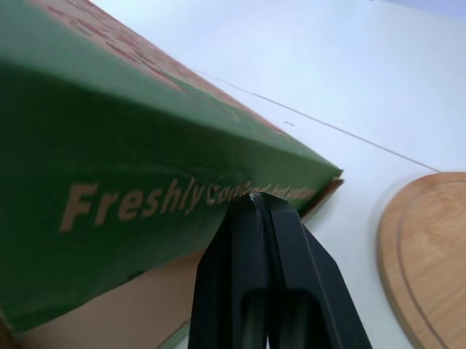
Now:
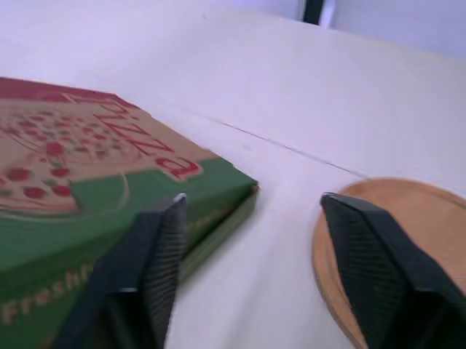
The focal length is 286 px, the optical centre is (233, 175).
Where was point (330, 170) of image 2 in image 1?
[391, 160]
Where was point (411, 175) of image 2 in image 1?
out of view
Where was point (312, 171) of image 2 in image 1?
[372, 160]
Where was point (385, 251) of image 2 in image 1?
on the gripper
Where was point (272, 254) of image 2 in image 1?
[337, 253]
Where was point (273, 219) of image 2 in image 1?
[334, 212]
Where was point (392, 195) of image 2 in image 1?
out of view
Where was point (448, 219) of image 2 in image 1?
out of view
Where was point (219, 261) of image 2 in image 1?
hidden
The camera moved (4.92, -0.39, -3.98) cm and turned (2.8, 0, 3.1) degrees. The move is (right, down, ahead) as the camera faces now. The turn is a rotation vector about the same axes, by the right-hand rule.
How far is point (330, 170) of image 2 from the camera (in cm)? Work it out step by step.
Match in image 1: (391, 160)
Lens distortion: small
Without the rotation = (391, 160) rotated by (-2.8, 0, -3.1) degrees = (390, 165)
Shift in x = 390 − 330 = 60 px
Pixels from centre = 390 − 233 = 157 px
Depth = (focal length × move right − pixels from centre × move ahead) / shift = (286 × 4.92 − 157 × (-3.98)) / 60 = (1407.12 − (-624.86)) / 60 = 2031.98 / 60 = 33.9 cm
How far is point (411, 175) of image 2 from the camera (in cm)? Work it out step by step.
Match in image 1: out of view, so can't triangulate
Depth ≈ 33.1 cm
